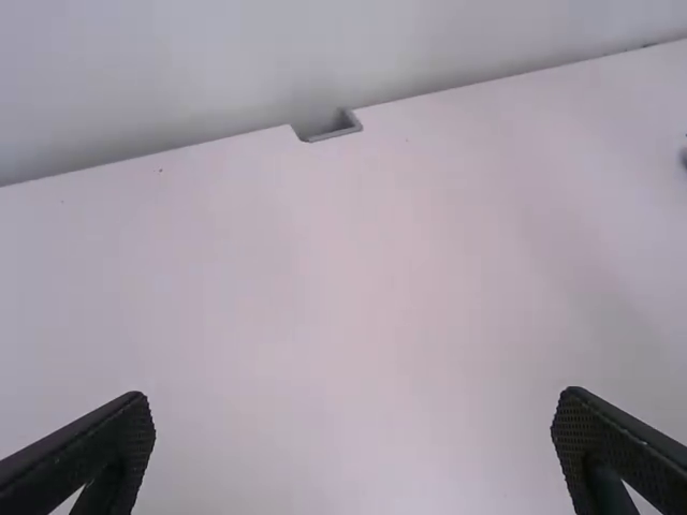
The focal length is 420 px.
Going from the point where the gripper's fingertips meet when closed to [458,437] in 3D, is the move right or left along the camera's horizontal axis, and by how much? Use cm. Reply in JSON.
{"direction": "right", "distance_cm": 6.6}

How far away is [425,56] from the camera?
0.444 metres

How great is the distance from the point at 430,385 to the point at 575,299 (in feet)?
0.489

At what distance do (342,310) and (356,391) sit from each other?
0.057 metres

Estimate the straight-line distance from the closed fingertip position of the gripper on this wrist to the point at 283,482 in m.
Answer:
0.169

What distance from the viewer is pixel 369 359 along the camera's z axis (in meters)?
0.280

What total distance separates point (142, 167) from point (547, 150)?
0.392 metres

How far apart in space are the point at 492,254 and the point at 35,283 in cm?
33.4

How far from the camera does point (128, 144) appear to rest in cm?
36.0

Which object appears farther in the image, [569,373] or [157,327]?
[569,373]

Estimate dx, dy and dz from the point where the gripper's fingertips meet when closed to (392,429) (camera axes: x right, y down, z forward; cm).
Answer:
(2.4, 6.9, 16.3)

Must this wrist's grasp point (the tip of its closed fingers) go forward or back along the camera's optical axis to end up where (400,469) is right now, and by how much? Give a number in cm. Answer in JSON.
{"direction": "forward", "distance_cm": 15.1}

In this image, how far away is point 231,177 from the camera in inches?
13.85

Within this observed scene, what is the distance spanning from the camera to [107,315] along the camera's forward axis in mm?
269

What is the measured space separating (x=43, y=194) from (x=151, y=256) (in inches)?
4.09

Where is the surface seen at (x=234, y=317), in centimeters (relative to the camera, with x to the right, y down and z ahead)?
(-8.0, 3.7, 28.3)

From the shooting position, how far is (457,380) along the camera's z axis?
0.282 metres

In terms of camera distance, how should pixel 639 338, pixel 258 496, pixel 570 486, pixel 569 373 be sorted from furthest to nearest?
pixel 639 338, pixel 569 373, pixel 258 496, pixel 570 486

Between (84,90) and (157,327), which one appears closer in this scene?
(157,327)

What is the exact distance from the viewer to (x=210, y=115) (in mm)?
378

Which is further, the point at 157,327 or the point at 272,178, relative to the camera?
the point at 272,178

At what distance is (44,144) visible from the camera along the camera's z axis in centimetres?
32.6

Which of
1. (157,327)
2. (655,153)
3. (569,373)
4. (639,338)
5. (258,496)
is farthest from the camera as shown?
(655,153)

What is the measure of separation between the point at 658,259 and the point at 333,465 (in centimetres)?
33.9

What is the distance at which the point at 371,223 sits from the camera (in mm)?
346

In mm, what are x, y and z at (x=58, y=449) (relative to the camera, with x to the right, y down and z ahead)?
(-47, 30, 66)

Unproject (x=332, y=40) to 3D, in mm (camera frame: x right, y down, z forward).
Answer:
(-19, -200, 376)
